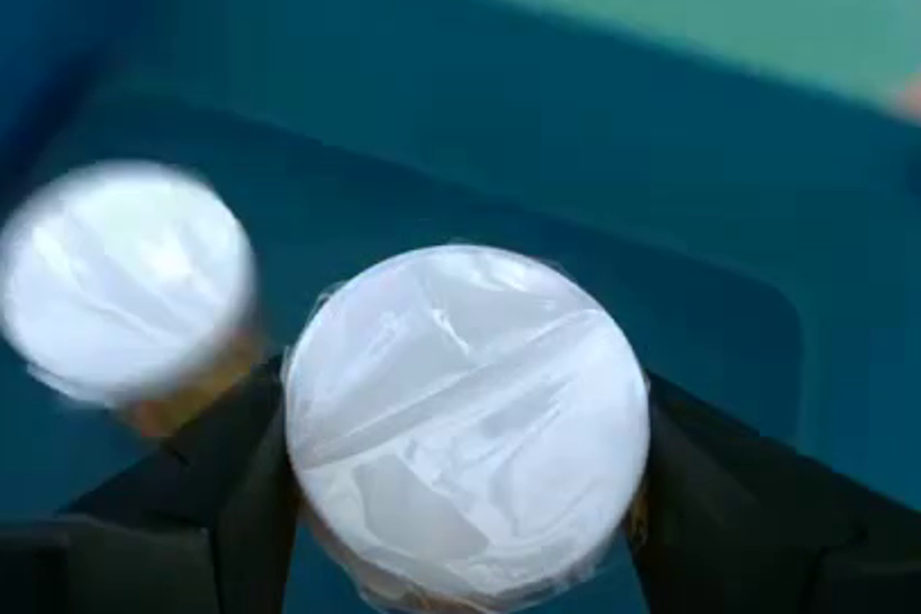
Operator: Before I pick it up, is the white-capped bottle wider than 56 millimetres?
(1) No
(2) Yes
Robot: (1)
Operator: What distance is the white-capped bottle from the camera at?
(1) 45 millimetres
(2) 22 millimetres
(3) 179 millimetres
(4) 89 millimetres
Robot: (4)
